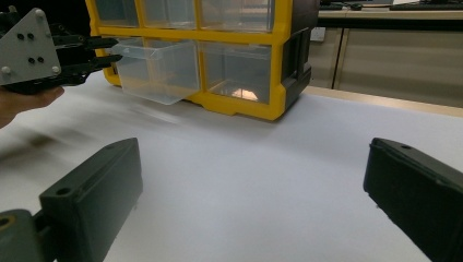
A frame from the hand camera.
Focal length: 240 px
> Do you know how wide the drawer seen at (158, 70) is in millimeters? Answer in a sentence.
To fit around the drawer seen at (158, 70), the fingers should spread 119 mm.
